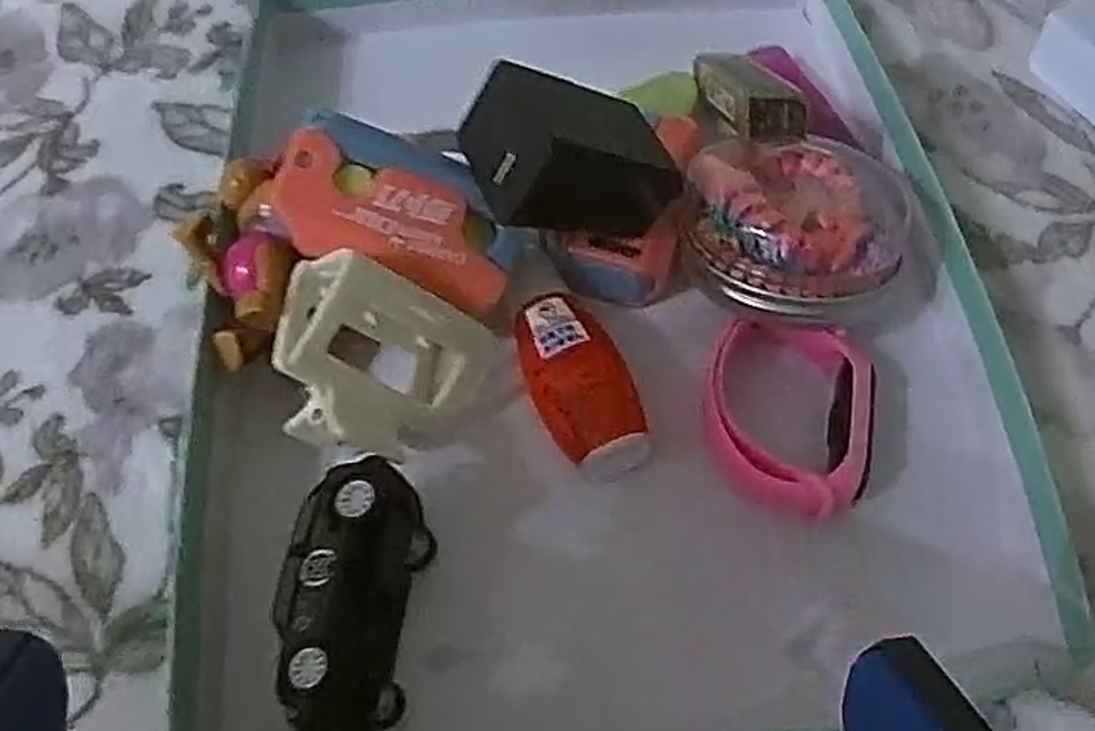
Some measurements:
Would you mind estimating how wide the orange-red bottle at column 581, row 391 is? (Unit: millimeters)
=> Around 29 mm.
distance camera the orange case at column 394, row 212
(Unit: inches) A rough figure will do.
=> Around 10 in.
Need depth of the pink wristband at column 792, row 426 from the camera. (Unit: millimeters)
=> Around 257 mm.
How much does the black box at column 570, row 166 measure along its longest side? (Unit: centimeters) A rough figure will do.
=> Around 7 cm.
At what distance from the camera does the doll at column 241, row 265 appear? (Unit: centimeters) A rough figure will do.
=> Around 26 cm.
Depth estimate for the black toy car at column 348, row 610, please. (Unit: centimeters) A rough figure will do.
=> Around 21 cm.
